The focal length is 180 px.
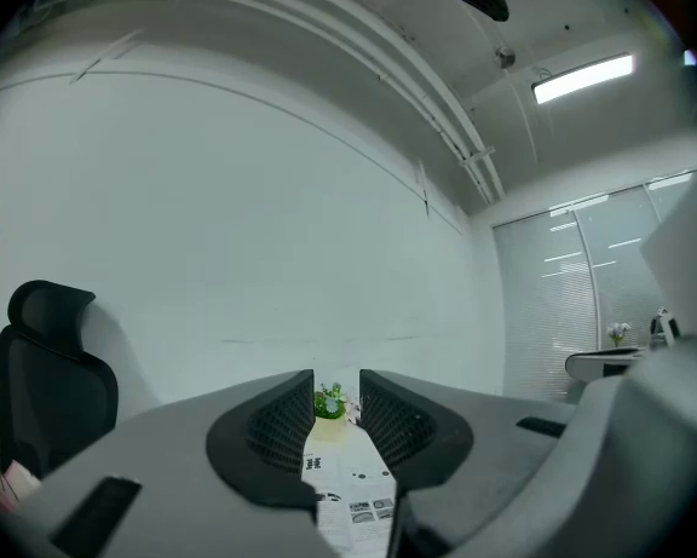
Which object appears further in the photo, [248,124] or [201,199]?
[248,124]

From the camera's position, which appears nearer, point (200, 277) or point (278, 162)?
point (200, 277)

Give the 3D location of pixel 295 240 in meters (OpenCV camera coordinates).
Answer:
(-0.200, -0.148, 0.671)

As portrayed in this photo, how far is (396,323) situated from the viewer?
0.944 m

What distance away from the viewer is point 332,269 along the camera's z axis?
2.461 ft

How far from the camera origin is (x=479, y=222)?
227.6 cm

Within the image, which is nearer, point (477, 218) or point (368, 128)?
point (368, 128)

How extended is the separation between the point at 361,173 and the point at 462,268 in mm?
1473

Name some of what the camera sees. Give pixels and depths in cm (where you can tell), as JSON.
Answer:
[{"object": "book", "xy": [357, 495]}, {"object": "plant", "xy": [329, 400], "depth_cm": 50.6}]

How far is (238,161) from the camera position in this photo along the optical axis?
1.869 feet

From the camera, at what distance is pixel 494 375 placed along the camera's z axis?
67.74 inches

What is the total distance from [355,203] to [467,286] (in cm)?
159.5

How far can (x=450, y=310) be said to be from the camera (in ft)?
4.609

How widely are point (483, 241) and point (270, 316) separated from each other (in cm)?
275.1

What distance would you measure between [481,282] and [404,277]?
1762 mm

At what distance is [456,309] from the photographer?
1.499 m

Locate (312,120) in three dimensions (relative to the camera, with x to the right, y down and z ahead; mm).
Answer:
(-192, -900, 836)

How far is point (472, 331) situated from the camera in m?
1.720
